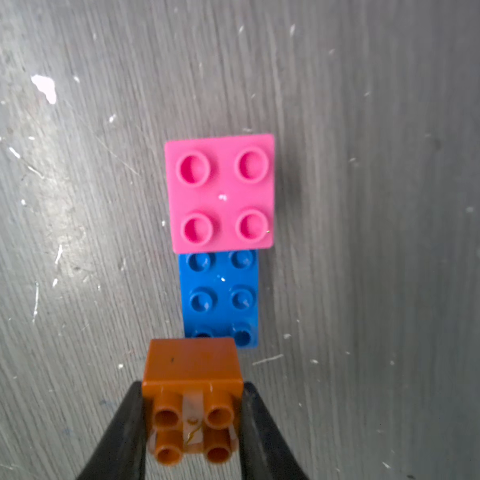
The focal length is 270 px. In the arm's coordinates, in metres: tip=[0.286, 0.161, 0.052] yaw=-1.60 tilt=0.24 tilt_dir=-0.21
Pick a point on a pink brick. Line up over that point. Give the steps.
Pink brick: at (220, 172)
Going straight down, the gripper lands at: (204, 394)
Offset right in the image ≈ 0.004 m
Offset up in the image ≈ 0.071 m
Image right, in the arm's axes = (cos(yaw), sin(yaw)) = (cos(-1.60), sin(-1.60)) = (-0.029, -1.000)
Image up, in the arm's axes = (-sin(yaw), cos(yaw)) = (1.000, -0.029)
Move = offset right × image right + offset up × image up = 0.004 × (-0.029, -1.000) + 0.071 × (1.000, -0.029) = (0.071, -0.006) m
Goal = tip + move = (0.286, 0.161) + (0.071, -0.006) = (0.357, 0.155) m
Length of the move = √(0.071² + (-0.006)²) = 0.071 m
Already lined up (within 0.02 m)? 0.071 ≥ 0.02, so no
